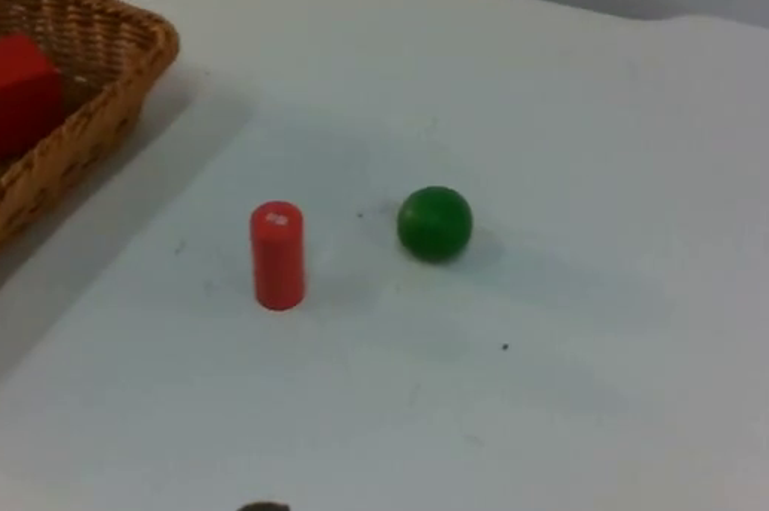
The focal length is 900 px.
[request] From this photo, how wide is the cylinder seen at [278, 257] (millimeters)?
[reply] 28mm
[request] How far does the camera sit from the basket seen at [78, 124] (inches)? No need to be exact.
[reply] 21in
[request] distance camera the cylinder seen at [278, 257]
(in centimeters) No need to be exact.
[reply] 48cm
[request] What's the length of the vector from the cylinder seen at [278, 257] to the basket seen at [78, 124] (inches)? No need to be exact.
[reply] 6in
